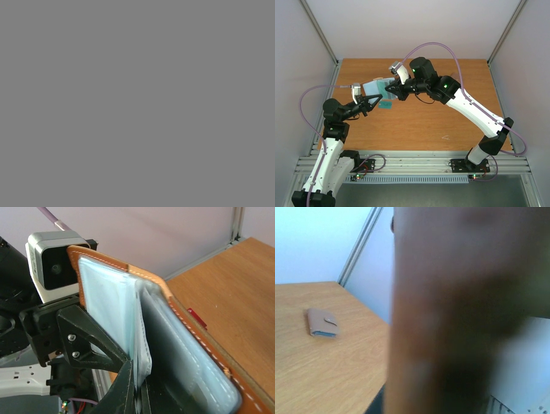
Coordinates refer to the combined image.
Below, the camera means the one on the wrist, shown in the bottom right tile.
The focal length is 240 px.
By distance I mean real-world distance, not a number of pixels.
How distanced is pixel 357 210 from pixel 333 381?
591 mm

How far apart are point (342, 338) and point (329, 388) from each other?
0.625 feet

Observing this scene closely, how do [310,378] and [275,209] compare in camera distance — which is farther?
[275,209]

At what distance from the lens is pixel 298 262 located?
2.512 feet

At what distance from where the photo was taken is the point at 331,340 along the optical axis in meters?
0.652

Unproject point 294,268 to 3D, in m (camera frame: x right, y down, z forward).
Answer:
(-0.381, -0.136, 0.764)

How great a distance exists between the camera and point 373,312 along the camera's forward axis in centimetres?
91.9

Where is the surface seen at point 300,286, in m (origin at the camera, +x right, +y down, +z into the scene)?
(-0.378, -0.081, 0.798)

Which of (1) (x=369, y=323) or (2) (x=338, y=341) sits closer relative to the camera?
(2) (x=338, y=341)

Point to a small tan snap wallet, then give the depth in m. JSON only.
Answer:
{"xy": [322, 323], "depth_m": 0.657}

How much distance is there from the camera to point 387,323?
90.2cm

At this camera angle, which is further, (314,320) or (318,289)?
(318,289)

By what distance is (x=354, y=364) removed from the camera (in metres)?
0.621

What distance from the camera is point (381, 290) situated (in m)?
0.941

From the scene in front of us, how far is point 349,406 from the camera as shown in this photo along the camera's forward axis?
0.504 m

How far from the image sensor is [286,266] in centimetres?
73.3

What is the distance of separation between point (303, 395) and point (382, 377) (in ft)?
0.703

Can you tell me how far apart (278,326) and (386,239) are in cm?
49.8
